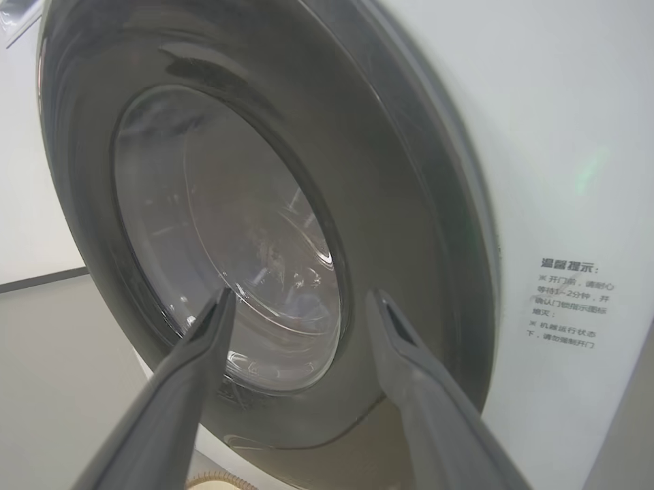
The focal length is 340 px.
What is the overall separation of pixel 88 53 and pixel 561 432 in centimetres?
39.7

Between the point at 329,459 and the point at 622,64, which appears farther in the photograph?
the point at 329,459

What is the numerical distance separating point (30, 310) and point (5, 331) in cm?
12.8

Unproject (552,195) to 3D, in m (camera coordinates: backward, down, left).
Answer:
(-0.151, -0.021, -0.096)

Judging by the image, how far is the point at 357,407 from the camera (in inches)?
9.06

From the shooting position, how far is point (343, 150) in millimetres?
159

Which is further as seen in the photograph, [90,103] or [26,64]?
[26,64]

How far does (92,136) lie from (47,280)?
1537 mm

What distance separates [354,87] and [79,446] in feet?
2.759

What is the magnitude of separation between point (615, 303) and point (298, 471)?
0.899 feet

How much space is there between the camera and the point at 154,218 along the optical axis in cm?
35.6

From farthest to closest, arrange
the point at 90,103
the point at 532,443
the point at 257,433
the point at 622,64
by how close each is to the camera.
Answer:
the point at 257,433, the point at 90,103, the point at 532,443, the point at 622,64

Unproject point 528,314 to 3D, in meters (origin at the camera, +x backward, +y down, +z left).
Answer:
(-0.176, 0.035, -0.100)

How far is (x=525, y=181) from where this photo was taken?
0.154 m

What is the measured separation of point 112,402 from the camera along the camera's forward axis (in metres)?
0.708

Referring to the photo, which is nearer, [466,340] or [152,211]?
[466,340]

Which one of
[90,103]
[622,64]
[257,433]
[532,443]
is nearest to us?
[622,64]

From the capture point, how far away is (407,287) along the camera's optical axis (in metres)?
0.169

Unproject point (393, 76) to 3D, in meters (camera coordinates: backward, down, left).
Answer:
(-0.136, -0.068, -0.026)

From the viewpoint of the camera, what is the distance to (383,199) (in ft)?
0.516

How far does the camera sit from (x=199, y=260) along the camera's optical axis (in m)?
0.376

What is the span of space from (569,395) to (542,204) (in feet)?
0.344

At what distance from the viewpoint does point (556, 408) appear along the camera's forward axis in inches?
7.45
